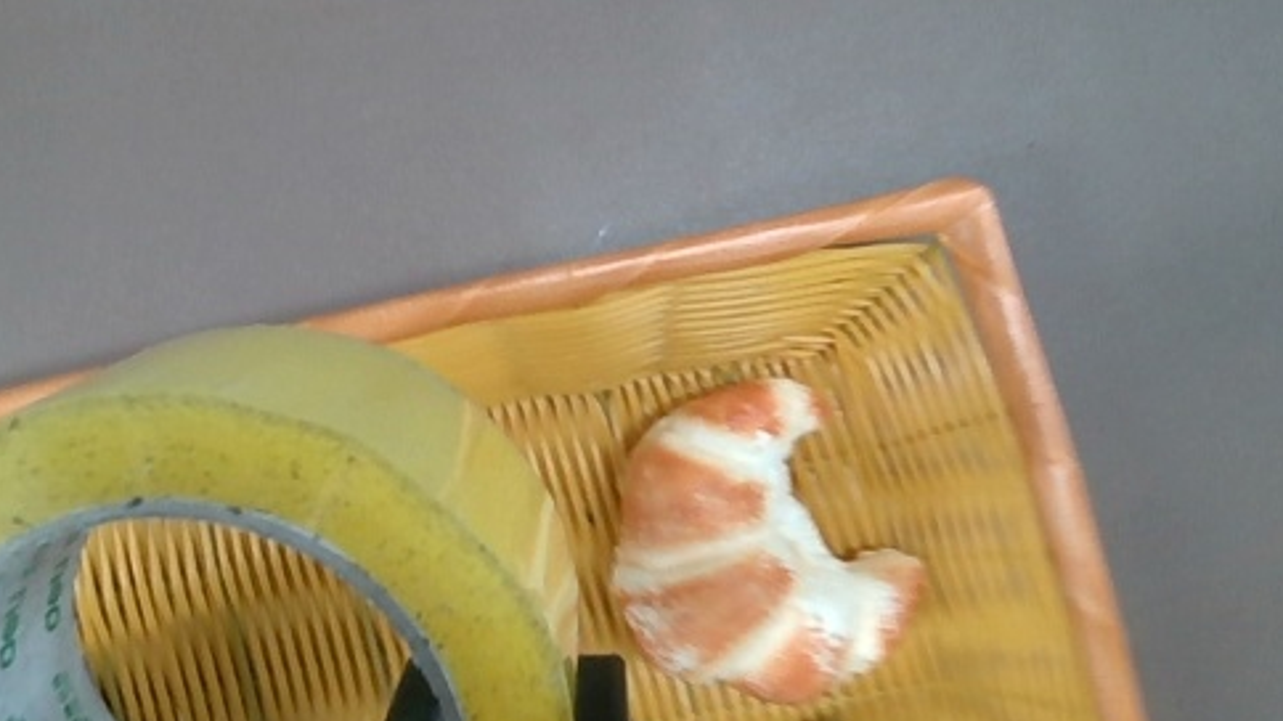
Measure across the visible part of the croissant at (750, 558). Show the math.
Actual span ≈ 9.5 cm
Edges: (660, 417), (835, 692)
Span in pixels = √((835 - 660)² + (692 - 417)²) = 326 px
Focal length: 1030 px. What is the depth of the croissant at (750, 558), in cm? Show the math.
Distance from the camera = focal length · actual span / span in pixels = 1030 · 9.5 / 326 = 30.0 cm
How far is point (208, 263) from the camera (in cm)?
33.8
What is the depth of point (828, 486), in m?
0.33
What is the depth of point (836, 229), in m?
0.27
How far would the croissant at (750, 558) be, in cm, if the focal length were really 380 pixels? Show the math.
Distance from the camera = focal length · actual span / span in pixels = 380 · 9.5 / 326 = 11.1 cm
